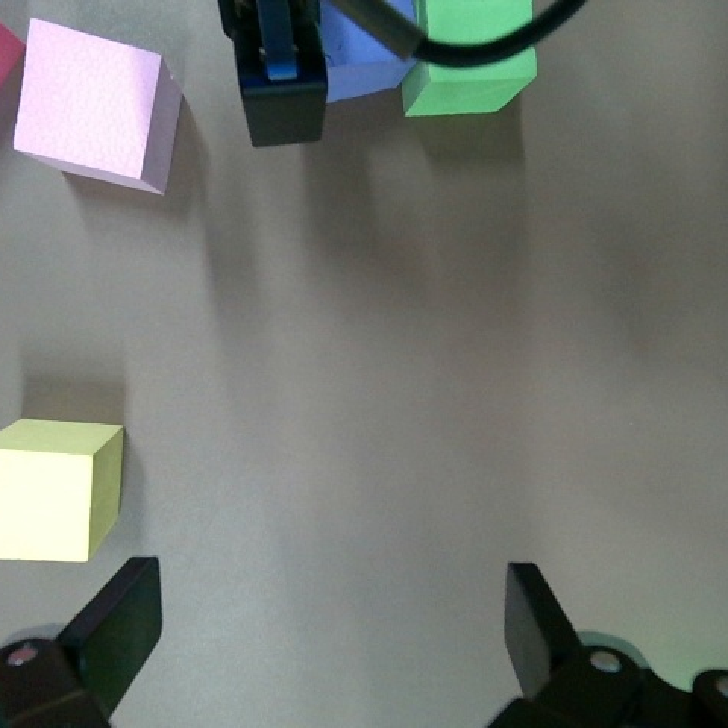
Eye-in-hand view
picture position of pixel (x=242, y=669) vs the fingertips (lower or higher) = lower
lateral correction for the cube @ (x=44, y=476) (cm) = left 15.9
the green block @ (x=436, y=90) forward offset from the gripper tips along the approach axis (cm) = 17.4
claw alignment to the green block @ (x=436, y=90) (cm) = right 4.5 and up 20.1
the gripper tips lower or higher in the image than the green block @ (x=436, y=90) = lower
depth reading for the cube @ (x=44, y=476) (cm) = 30.2
